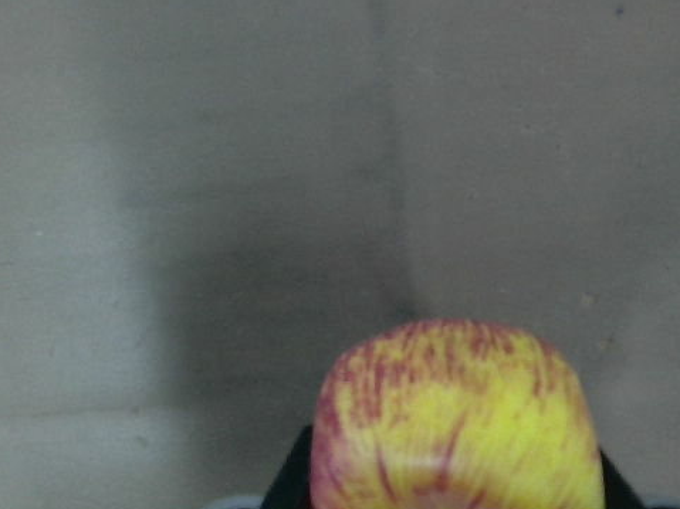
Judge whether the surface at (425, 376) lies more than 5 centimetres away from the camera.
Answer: yes
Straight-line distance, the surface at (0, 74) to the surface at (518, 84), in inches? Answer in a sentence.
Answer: From the surface at (0, 74) to the surface at (518, 84) it is 5.0 inches.
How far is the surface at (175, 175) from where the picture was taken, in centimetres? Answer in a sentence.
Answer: In this image, the depth of the surface at (175, 175) is roughly 16.7 centimetres.
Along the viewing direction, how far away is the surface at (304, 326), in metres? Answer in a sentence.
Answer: Relative to the camera, the surface at (304, 326) sits at a depth of 0.171 metres.
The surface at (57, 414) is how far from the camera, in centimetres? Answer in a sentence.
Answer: Seen from the camera, the surface at (57, 414) lies at a depth of 18.4 centimetres.
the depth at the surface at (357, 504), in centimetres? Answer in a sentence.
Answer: The surface at (357, 504) is at a depth of 11.6 centimetres.
